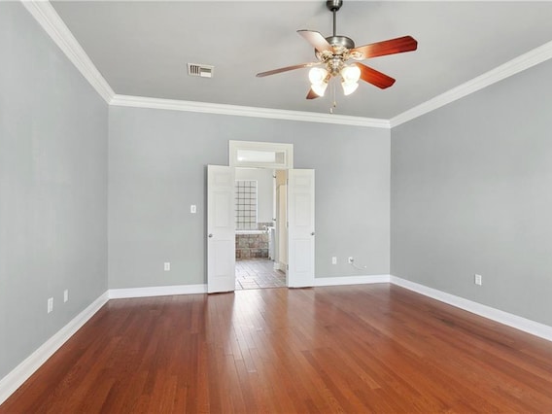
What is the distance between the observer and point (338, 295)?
4748 millimetres

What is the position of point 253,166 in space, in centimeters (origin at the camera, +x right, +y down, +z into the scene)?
(-37, -66, 520)

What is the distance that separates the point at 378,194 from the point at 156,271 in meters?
3.92

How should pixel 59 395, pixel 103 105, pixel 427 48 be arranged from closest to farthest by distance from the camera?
pixel 59 395, pixel 427 48, pixel 103 105

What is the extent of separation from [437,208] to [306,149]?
7.35 feet

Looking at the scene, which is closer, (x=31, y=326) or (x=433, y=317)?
(x=31, y=326)

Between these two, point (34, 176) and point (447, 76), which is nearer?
point (34, 176)

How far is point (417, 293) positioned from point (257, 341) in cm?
299

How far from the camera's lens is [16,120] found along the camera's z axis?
7.47ft

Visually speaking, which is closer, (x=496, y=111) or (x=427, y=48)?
(x=427, y=48)

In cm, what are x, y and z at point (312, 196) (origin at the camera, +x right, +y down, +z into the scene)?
(61, -17, 531)

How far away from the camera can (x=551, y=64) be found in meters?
3.12

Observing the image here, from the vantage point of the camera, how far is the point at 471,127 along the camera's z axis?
13.2ft

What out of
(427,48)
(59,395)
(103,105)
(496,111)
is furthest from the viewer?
(103,105)

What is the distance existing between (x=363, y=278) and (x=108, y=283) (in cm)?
406

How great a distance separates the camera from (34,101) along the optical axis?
100 inches

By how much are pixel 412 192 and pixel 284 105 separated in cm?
250

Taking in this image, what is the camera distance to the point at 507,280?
139 inches

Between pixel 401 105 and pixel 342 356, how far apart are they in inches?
149

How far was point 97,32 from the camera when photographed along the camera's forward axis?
2.95m

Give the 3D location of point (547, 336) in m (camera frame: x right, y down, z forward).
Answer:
(2.70, 1.29, 3.12)

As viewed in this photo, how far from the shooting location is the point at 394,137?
5.67 m

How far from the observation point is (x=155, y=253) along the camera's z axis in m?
4.78
